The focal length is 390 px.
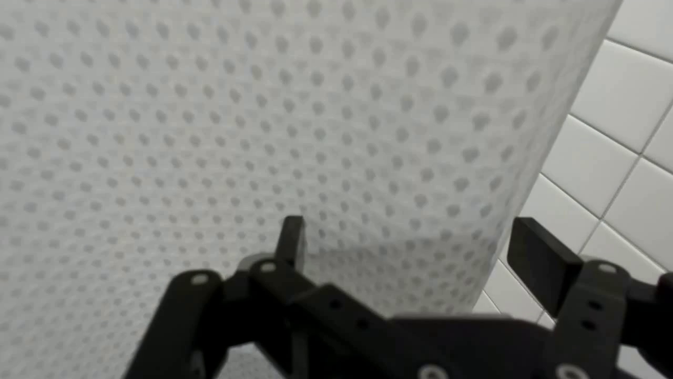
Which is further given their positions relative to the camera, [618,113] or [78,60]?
[618,113]

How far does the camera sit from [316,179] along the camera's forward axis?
159mm

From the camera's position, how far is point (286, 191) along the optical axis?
6.52 inches

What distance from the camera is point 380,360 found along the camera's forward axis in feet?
0.237

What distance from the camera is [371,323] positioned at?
3.34 inches

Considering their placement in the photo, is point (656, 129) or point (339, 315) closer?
point (339, 315)

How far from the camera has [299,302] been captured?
0.092 metres

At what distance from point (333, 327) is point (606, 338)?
0.057 metres

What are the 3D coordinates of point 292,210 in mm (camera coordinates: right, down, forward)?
(-20, 9, 169)

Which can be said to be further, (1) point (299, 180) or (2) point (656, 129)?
(2) point (656, 129)

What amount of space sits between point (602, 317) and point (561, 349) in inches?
0.83

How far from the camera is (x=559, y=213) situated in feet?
1.382

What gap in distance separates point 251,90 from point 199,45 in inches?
0.95

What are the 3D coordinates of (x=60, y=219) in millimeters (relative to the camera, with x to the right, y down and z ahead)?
(-127, 13, 178)

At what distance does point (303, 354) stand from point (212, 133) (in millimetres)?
97

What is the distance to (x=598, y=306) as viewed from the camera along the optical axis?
92 millimetres

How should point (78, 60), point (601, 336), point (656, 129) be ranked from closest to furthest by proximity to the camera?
point (601, 336), point (78, 60), point (656, 129)

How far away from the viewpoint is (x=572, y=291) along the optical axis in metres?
0.098

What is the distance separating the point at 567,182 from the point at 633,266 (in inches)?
3.87

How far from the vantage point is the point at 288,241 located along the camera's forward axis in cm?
13.3

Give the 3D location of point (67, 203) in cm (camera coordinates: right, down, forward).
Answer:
(-12.3, 0.6, 17.6)

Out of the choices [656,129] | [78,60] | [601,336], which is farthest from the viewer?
[656,129]

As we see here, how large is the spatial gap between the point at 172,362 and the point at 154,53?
0.112 m
